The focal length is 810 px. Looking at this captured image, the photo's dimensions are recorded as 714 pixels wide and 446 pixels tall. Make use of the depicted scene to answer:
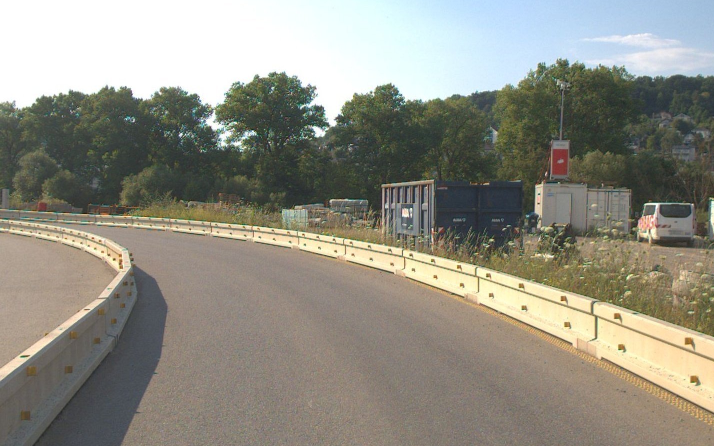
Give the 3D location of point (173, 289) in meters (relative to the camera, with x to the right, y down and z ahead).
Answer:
(-3.16, 1.09, 13.95)

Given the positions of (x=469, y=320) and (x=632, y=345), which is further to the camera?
(x=469, y=320)

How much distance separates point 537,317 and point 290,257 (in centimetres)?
1127

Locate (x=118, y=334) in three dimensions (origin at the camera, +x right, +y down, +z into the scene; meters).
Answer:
(-2.48, 1.11, 8.41)

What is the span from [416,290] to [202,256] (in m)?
9.13

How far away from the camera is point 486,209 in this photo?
21875 millimetres

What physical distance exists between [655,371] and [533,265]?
217 inches

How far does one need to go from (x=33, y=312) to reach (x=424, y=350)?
236 inches

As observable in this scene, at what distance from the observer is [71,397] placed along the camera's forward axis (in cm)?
599

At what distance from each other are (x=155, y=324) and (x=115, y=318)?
937 millimetres

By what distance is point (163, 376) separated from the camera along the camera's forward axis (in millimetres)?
7073

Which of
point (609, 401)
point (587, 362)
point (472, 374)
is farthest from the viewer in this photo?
point (587, 362)

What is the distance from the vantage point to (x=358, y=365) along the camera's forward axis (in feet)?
24.7

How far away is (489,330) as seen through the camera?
31.4 feet

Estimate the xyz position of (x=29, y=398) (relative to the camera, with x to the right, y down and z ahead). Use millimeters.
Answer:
(-2057, 1050, 5101)

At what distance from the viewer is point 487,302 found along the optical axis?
11570 mm

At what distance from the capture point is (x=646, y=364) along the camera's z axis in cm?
703

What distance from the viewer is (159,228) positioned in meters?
35.0

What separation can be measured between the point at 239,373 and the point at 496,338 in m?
3.11

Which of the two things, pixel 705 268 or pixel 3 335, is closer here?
pixel 705 268

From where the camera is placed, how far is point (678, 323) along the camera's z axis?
667 centimetres

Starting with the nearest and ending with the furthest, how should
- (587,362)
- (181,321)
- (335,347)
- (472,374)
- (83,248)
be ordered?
(472,374) < (587,362) < (335,347) < (181,321) < (83,248)
